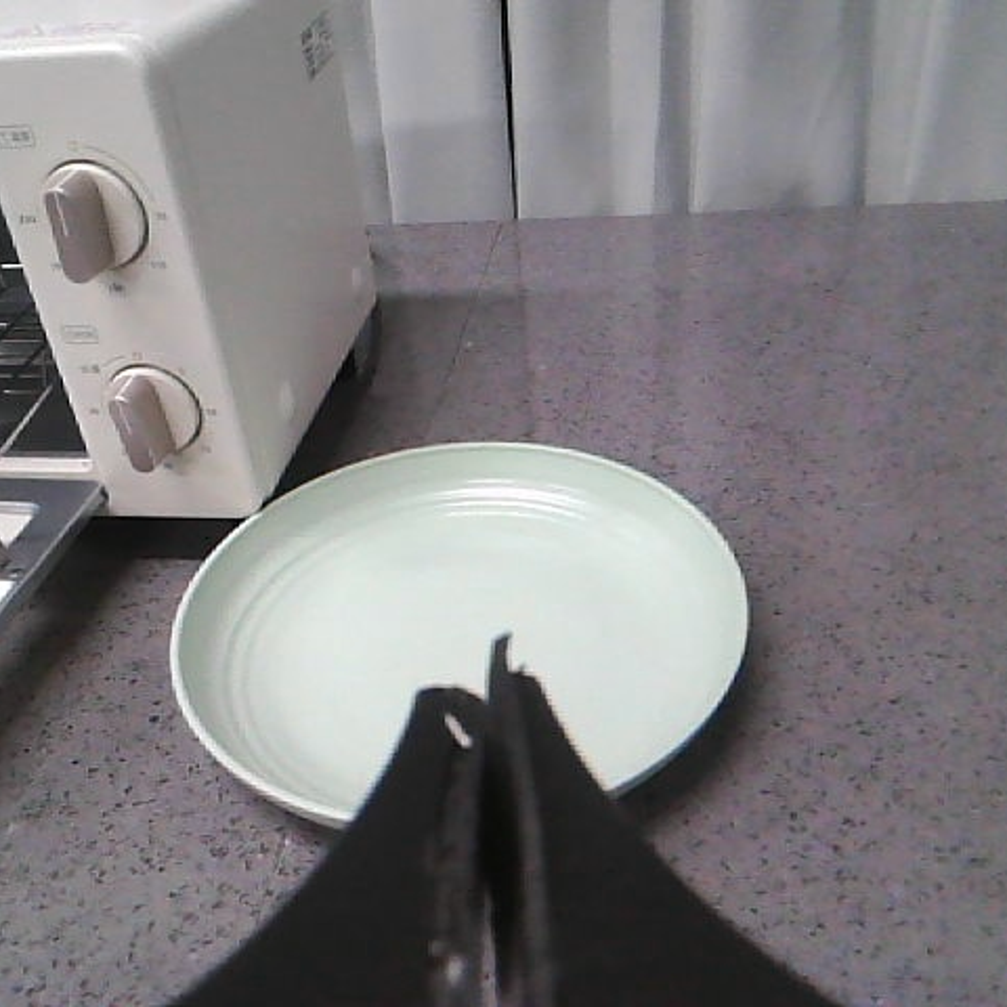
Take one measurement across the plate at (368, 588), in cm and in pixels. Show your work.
Real size: about 19.2 cm
Opposite edges: (172, 661), (745, 592)
Size in the image = sqrt((745 - 172)^2 + (661 - 592)^2) = 577 px
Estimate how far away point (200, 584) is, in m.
0.37
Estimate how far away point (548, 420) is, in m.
0.50
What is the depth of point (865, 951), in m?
0.27
